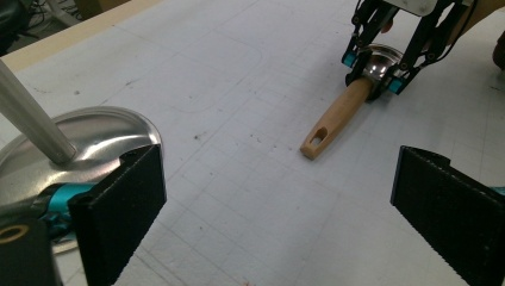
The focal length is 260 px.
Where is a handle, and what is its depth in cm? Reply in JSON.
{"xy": [344, 107], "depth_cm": 24.9}
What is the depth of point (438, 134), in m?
0.257
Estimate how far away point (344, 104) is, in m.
0.252
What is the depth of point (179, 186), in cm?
21.5
